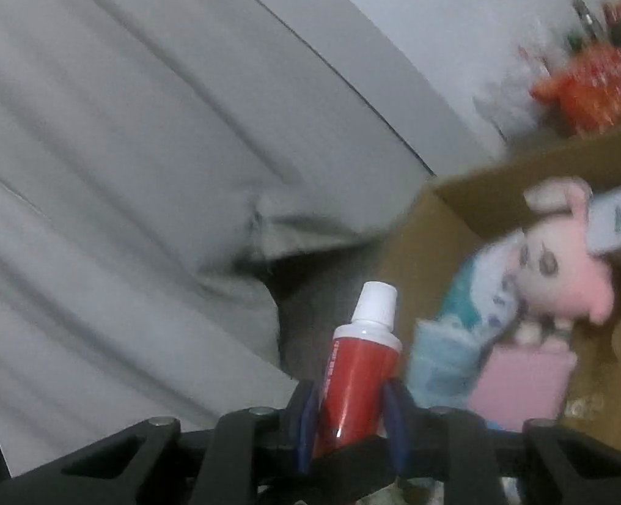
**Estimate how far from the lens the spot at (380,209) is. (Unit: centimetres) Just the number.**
164.1

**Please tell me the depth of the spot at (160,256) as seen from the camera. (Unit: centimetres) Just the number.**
142.7

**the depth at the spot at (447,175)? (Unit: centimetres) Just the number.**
164.2

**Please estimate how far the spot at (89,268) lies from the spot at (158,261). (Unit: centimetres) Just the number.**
25.6

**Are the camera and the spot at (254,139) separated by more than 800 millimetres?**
Yes.

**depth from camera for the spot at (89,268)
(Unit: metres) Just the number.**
1.217

